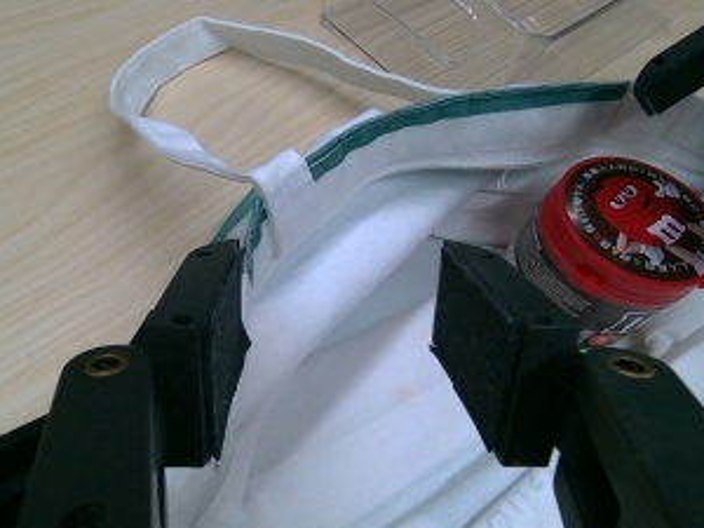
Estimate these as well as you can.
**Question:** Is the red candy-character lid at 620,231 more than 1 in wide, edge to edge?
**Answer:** Yes.

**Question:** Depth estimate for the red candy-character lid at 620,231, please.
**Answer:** About 190 mm from the camera.

